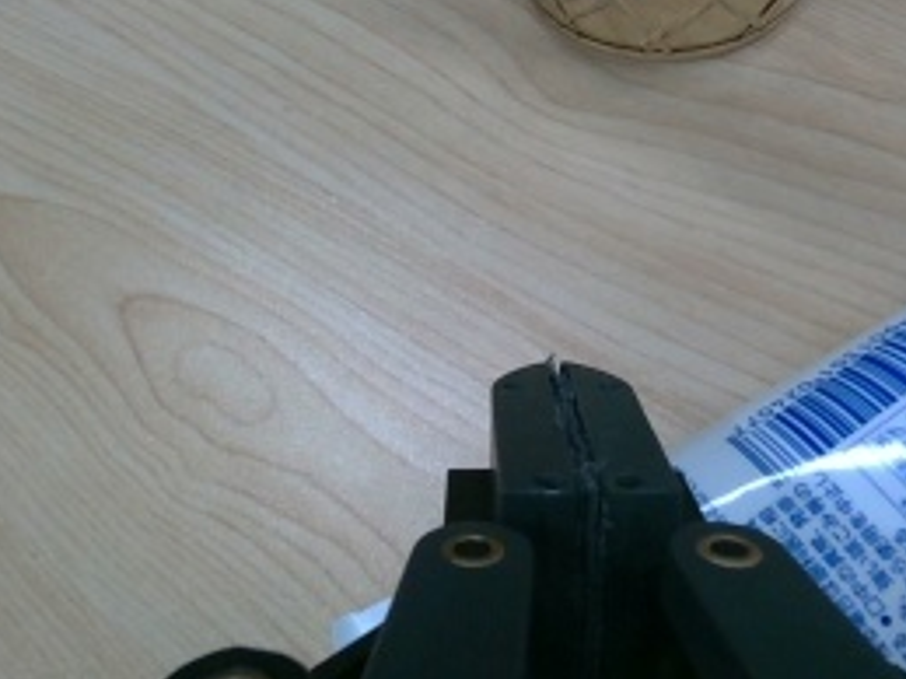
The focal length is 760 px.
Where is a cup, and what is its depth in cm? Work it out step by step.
Pixel: (638, 5)
Endpoints: (540, 8), (788, 8)
Span in the image = 788 - 540 = 248 px
True span: about 5.6 cm
Depth = focal length * true span / span in the image = 760 * 5.6 / 248 = 17.2 cm
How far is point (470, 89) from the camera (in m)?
0.176
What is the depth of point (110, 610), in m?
0.128
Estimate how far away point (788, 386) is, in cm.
11.0
